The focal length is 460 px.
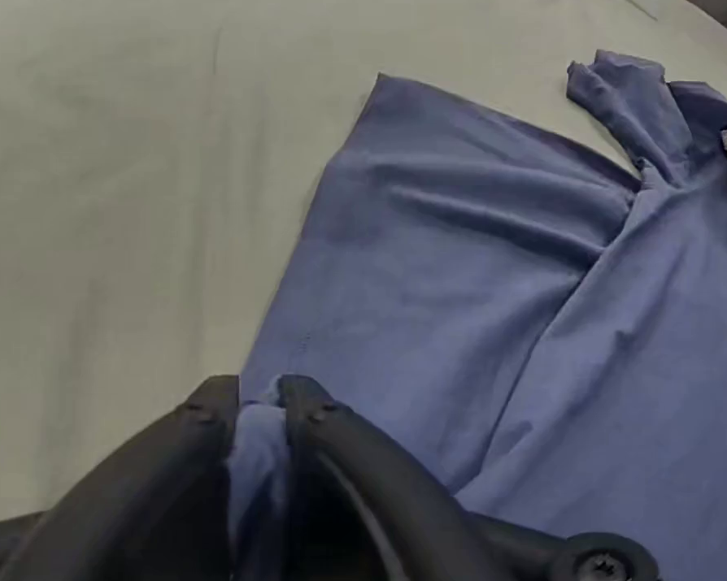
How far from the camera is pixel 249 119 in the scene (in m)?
0.26

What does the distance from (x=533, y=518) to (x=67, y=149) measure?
293mm

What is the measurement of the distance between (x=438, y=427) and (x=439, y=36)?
1.162 feet

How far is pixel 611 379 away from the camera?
0.19m

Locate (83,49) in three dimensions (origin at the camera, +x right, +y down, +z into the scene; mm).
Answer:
(-217, -185, 281)

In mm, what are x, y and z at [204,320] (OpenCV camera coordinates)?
(-64, 14, 183)

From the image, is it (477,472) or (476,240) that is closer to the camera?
(477,472)

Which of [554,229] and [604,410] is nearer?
[604,410]

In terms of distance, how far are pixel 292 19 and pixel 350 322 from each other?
0.995 ft

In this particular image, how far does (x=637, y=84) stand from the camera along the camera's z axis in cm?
35.2

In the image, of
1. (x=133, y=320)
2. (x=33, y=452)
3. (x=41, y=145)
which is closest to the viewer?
(x=33, y=452)

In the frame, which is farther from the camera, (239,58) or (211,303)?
(239,58)

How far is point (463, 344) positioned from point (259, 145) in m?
0.16

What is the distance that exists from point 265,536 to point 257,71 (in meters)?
0.29

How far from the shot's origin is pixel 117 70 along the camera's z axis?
0.892 feet

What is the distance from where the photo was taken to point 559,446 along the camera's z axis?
0.568 feet

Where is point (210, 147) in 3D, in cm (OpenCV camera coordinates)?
(-8.6, -8.0, 24.2)

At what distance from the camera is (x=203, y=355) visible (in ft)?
0.57

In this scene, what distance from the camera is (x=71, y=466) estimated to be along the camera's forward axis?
137mm

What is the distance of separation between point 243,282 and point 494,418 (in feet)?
0.39

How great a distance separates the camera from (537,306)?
210 mm

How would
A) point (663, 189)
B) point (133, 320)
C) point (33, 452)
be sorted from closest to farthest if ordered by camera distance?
point (33, 452), point (133, 320), point (663, 189)

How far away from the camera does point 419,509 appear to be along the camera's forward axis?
0.07 metres
